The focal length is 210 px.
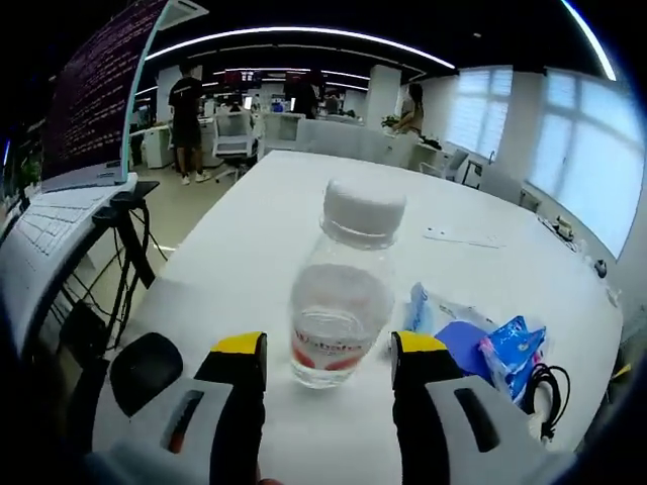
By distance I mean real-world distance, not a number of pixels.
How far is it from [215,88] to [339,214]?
12.277ft

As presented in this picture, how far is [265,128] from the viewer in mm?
2176

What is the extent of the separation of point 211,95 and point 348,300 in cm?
375.0

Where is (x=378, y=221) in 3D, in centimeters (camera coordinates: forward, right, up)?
(7.5, 1.8, 0.7)

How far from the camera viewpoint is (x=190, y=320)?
18.8 cm

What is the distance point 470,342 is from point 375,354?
0.402ft

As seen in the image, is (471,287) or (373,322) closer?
(373,322)

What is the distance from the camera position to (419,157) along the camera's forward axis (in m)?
2.91

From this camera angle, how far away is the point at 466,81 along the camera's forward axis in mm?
2651

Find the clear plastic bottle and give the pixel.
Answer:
[344, 293]

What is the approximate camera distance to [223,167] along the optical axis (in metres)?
2.80

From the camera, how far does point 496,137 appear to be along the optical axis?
7.347 ft

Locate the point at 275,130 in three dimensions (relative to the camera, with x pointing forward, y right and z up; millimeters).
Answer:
(2215, -636, 1293)

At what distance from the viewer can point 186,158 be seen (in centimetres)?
228.2

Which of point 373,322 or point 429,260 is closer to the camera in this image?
point 373,322

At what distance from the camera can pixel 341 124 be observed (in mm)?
916

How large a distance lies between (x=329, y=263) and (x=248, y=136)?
2.60 m

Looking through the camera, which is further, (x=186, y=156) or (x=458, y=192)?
(x=186, y=156)
